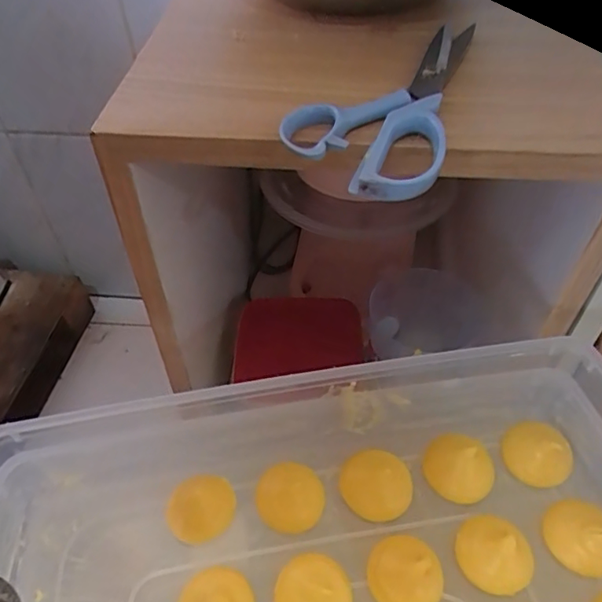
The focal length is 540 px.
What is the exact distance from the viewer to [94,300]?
1.176 m

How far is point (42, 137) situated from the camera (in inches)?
36.23

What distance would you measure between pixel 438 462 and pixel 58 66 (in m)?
0.860

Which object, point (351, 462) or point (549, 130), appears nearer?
point (549, 130)

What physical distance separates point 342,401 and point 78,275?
37.25 inches

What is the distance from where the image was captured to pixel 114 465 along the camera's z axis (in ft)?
1.089

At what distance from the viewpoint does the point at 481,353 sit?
0.312m

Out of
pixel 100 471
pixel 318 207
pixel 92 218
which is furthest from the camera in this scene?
pixel 92 218

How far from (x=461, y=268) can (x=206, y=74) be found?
0.983 feet

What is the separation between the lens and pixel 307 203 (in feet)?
1.628

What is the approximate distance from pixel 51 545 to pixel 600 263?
358 mm

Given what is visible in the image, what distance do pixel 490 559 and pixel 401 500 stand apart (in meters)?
0.055

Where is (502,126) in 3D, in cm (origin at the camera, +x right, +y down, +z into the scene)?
(10.5, -9.0, 27.8)

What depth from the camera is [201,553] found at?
30.9 centimetres

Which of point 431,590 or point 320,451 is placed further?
point 320,451

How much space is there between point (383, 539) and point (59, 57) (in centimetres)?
87.2

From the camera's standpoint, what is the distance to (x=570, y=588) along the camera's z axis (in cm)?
29.0

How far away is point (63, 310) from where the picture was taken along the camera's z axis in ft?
3.491

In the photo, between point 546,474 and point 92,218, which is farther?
point 92,218

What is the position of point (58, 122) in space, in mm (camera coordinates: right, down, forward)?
(-408, -300, 903)

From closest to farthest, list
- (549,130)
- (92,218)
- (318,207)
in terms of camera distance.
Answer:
1. (549,130)
2. (318,207)
3. (92,218)

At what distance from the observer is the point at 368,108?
267 millimetres

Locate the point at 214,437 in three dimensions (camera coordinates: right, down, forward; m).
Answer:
(-0.053, 0.085, 0.333)
